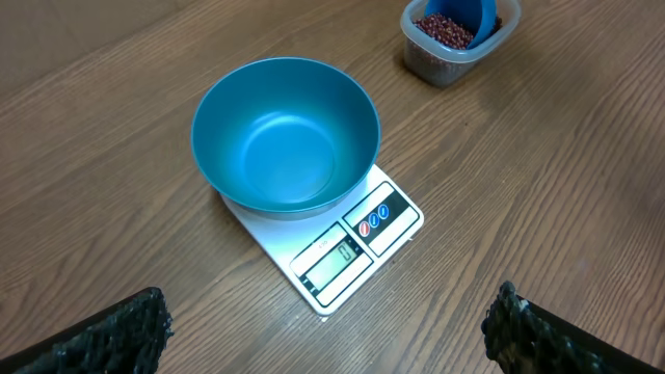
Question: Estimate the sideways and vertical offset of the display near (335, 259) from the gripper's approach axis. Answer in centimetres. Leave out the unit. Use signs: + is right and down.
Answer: 0.2, 13.9

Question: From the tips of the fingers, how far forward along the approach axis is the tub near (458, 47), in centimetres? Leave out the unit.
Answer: 40.2

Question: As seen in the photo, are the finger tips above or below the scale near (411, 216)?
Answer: below

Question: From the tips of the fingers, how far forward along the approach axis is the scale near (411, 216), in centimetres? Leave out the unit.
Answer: 24.2

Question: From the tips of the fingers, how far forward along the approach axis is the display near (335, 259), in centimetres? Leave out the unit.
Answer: 19.9

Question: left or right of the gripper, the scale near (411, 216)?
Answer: right

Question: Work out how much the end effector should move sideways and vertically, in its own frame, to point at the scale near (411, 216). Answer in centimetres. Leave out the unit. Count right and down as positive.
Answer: 8.4, 11.5

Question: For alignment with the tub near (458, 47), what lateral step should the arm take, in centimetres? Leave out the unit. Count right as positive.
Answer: 16.2

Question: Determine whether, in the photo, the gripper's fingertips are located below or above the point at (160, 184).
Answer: below

